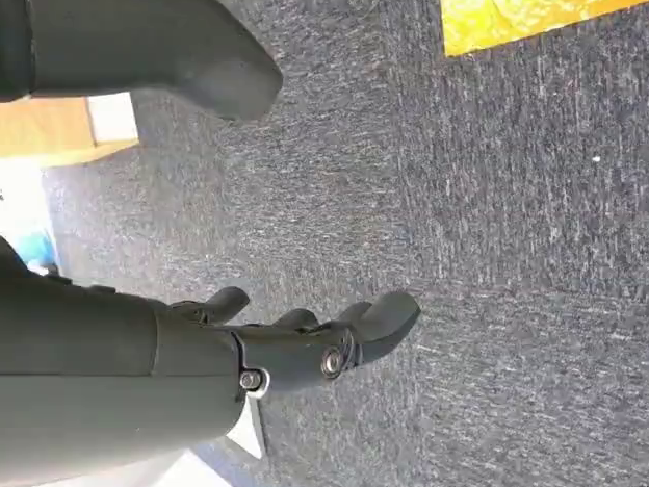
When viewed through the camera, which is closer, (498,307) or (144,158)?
(498,307)

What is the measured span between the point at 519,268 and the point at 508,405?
0.214m

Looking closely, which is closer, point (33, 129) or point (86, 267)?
point (33, 129)

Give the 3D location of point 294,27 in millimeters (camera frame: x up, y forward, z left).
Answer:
(374, 777, 52)

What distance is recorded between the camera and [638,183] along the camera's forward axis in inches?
19.88

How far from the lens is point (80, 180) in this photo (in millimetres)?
1699

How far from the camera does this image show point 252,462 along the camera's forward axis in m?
1.261

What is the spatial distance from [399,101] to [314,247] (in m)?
0.324

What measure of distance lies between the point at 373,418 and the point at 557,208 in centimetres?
53.2

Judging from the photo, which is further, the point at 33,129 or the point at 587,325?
the point at 33,129

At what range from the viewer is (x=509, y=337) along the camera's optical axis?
2.131 ft

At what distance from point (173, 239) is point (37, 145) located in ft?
1.501

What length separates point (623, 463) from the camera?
0.592 meters

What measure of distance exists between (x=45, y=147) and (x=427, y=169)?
1.098m

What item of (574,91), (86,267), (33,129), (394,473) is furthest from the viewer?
(86,267)

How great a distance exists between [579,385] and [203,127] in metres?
0.884

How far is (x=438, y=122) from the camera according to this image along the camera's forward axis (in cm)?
64.1

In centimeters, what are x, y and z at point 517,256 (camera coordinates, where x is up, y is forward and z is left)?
(-1.7, 61.3, -25.3)

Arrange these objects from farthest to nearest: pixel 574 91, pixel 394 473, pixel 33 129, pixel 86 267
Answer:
pixel 86 267, pixel 33 129, pixel 394 473, pixel 574 91

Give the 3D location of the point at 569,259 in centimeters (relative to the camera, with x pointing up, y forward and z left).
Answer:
(-2.0, 57.0, -29.7)

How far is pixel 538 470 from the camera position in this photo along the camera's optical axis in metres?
0.673

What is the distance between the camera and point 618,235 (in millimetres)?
530

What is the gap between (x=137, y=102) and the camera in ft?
4.063
